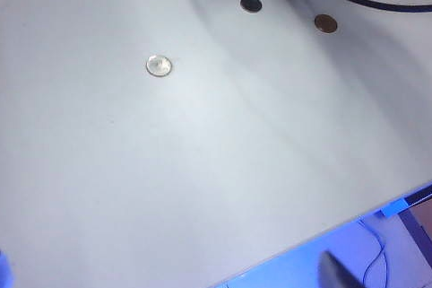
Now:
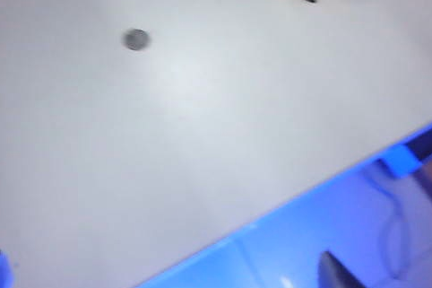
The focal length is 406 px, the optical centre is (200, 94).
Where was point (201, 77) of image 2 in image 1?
[220, 109]
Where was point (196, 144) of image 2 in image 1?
[213, 175]
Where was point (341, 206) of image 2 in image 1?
[326, 241]
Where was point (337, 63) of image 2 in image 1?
[350, 107]
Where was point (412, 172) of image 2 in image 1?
[398, 212]
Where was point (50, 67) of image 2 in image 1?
[76, 86]
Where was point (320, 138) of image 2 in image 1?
[331, 180]
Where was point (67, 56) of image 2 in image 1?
[93, 77]
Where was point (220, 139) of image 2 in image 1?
[235, 172]
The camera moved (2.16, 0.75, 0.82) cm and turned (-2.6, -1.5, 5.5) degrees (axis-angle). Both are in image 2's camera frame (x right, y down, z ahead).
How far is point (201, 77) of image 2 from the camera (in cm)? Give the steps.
Match in image 1: (220, 109)
Lens distortion: small
Corrected for the turn = (220, 109) rotated by (2.6, 1.5, -5.5) degrees = (231, 88)
Shift in x = 231 − 201 = 30 px
Pixels from centre = 231 − 200 = 31 px
Depth = (focal length × move right − pixels from centre × move ahead) ÷ shift = (406 × 2.16 − 31 × 0.82) ÷ 30 = (876.96 − 25.42) ÷ 30 = 851.54 ÷ 30 = 28.4 cm
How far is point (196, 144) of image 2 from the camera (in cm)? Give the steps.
Match in image 1: (213, 175)
Lens distortion: small
Corrected for the turn = (213, 175) rotated by (2.6, 1.5, -5.5) degrees = (230, 154)
Shift in x = 230 − 196 = 34 px
Pixels from centre = 230 − 200 = 30 px
Depth = (focal length × move right − pixels from centre × move ahead) ÷ shift = (406 × 2.16 − 30 × 0.82) ÷ 34 = (876.96 − 24.6) ÷ 34 = 852.36 ÷ 34 = 25.1 cm
